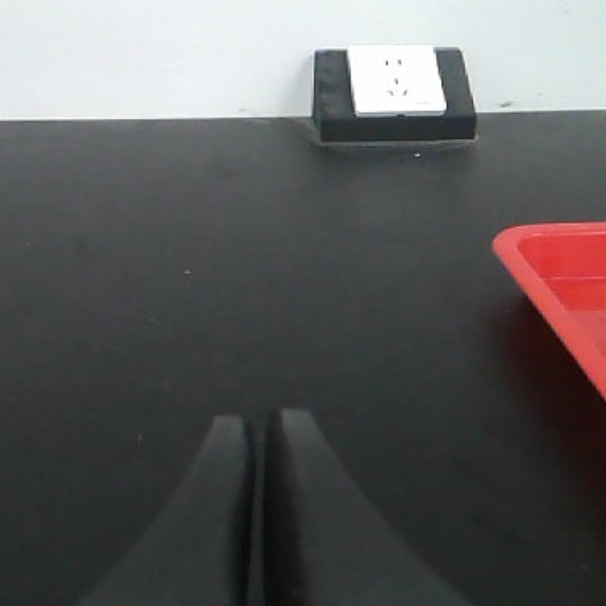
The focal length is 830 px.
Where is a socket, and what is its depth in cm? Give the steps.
Location: (397, 81)
Edge pixels: (351, 80), (440, 80)
Size in the image = 440 - 351 = 89 px
Real size ~ 8.5 cm
Depth = focal length * real size / size in the image = 830 * 8.5 / 89 = 79.3 cm
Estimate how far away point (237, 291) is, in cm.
51.6
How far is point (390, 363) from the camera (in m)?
0.441
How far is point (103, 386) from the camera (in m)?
0.423
